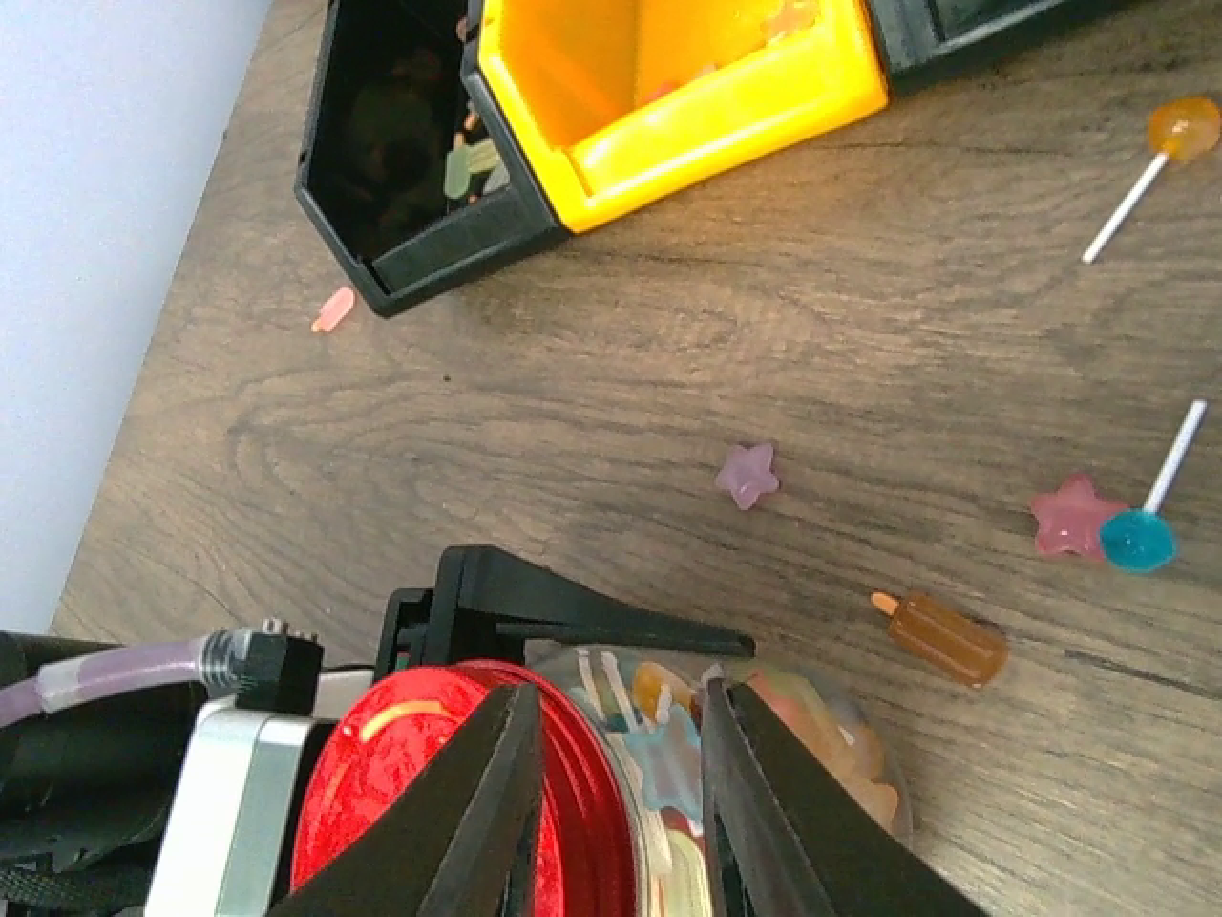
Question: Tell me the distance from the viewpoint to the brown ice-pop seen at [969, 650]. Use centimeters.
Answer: 18.7 cm

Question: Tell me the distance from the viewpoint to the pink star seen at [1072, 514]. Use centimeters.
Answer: 18.2 cm

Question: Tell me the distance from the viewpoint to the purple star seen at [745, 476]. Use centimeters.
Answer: 23.9 cm

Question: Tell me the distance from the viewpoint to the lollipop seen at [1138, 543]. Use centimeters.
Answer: 16.7 cm

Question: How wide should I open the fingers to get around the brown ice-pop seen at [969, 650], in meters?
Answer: 0.014 m

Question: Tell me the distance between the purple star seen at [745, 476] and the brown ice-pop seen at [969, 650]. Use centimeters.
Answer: 8.2 cm

